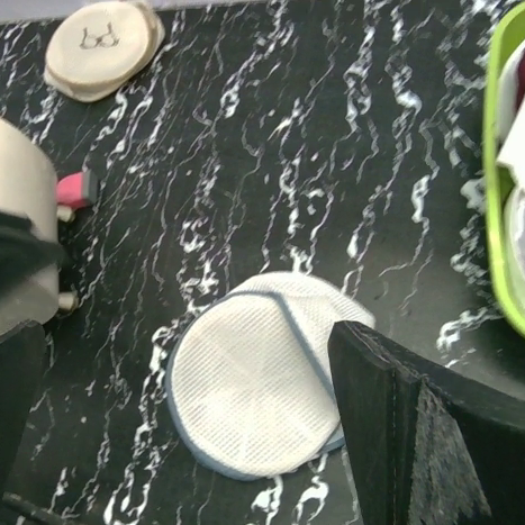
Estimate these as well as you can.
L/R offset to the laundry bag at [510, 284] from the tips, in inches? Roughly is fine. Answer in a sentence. The horizontal offset in the image from the tool tip to the laundry bag at [510, 284] is 9 in to the right.
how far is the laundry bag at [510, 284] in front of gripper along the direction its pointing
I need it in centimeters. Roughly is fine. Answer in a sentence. Measured along the approach axis, the fingertips are short of the laundry bag at [510, 284] by 14 cm.
